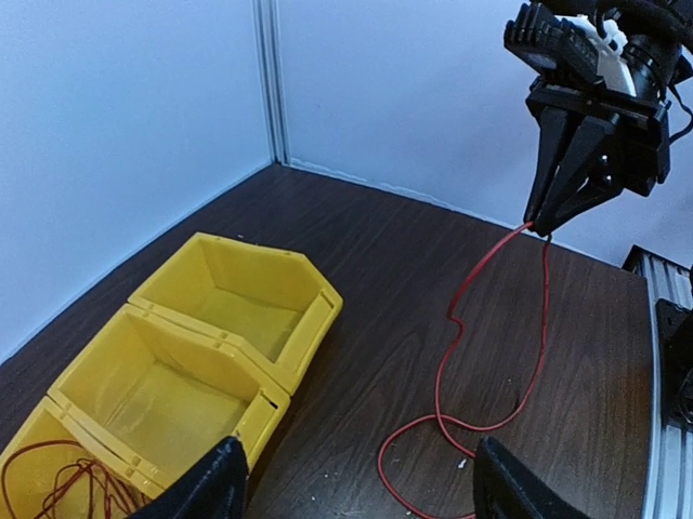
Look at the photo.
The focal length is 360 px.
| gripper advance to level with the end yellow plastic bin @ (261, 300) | 29.4 cm |
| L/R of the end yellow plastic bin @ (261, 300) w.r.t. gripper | left |
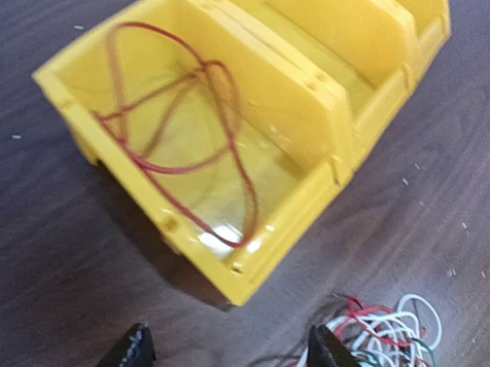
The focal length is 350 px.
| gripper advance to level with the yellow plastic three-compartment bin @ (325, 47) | 26.9 cm |
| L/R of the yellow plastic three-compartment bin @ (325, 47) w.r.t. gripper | right |
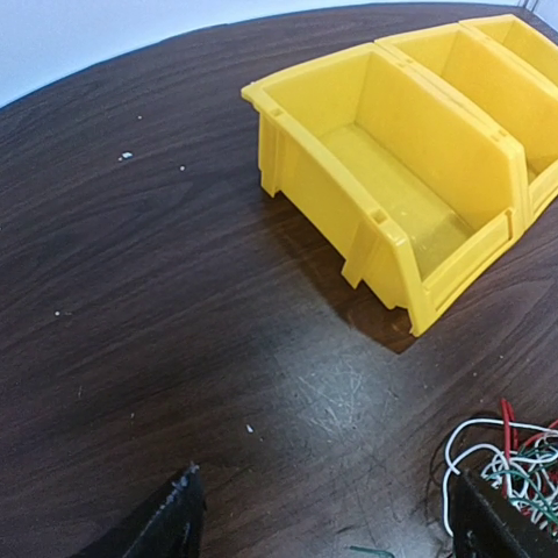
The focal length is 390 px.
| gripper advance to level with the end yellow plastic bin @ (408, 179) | 24.6 cm |
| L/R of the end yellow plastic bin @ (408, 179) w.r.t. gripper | right |
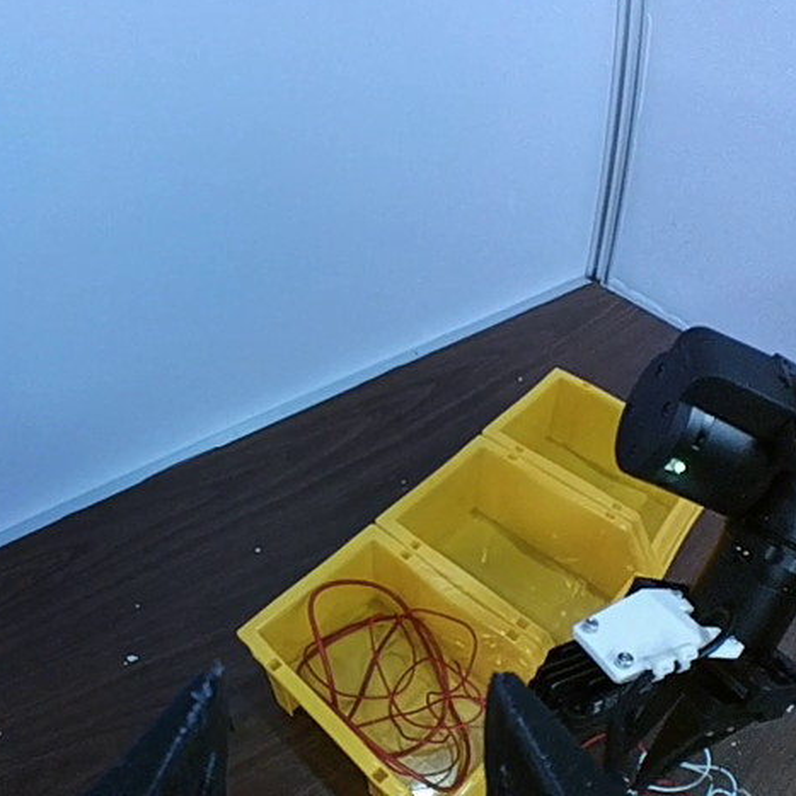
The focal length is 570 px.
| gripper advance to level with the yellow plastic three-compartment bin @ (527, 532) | 29.9 cm |
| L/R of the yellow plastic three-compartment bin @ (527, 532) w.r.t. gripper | right |
